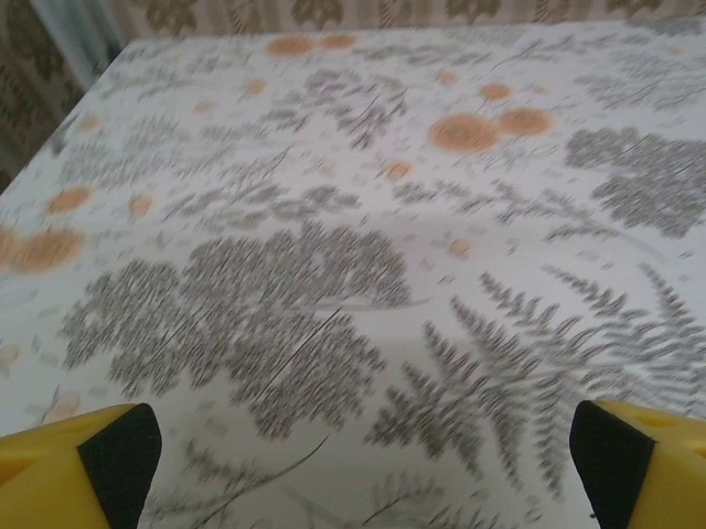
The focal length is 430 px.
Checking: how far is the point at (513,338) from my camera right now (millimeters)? 174 millimeters
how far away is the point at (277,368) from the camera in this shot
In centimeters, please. 17.3 centimeters
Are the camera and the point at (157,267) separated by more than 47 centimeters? no
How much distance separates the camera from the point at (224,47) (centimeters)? 36.4 centimeters
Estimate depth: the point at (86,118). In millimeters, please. 305 millimeters
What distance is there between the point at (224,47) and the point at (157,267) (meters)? 0.241 meters
